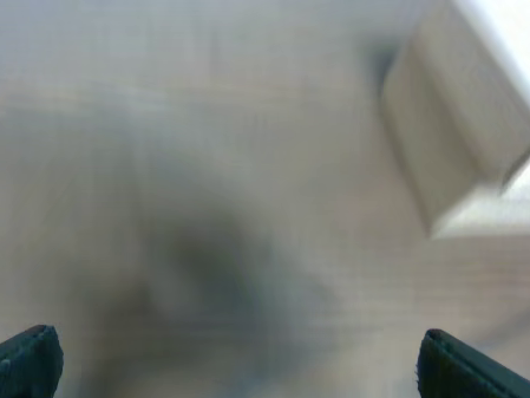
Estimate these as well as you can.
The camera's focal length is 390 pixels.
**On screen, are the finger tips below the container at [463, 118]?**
Yes.

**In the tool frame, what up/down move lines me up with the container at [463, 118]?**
Up by 1.0 in.

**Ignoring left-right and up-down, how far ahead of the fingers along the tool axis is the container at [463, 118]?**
About 6.0 in.

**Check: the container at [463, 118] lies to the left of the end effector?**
No.

